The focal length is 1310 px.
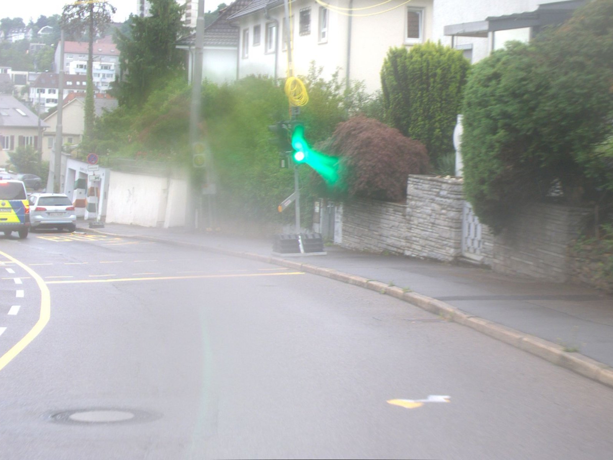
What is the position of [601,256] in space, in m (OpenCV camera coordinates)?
(4.16, 0.37, 18.50)

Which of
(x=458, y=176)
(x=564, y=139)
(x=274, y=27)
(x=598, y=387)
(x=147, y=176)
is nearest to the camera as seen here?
(x=598, y=387)

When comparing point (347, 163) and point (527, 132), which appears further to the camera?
point (347, 163)

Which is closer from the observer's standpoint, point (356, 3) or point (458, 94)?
point (458, 94)

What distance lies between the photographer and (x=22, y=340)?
1415cm

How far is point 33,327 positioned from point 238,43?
59.2 metres

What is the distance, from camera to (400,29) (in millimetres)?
48473

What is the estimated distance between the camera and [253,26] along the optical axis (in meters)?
66.5

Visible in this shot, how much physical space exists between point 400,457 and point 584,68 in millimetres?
11725

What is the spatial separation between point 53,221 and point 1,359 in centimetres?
3661

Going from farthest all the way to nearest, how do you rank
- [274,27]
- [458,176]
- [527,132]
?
[274,27] > [458,176] > [527,132]

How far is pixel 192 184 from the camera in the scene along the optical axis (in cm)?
4769

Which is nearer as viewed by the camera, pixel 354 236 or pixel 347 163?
pixel 347 163

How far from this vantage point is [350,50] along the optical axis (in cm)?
4815

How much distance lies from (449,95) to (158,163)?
24.7 metres

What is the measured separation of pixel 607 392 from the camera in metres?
10.1

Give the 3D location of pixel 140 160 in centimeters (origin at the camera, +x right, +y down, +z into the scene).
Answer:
(-717, -299, 5675)

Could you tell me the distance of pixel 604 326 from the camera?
46.4ft

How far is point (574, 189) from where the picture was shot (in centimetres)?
2061

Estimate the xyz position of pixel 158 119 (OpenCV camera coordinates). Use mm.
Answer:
(-7722, -5729, 68334)

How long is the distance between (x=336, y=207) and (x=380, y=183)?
5046mm

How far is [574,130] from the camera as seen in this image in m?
18.5

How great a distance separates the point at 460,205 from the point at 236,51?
50580 mm
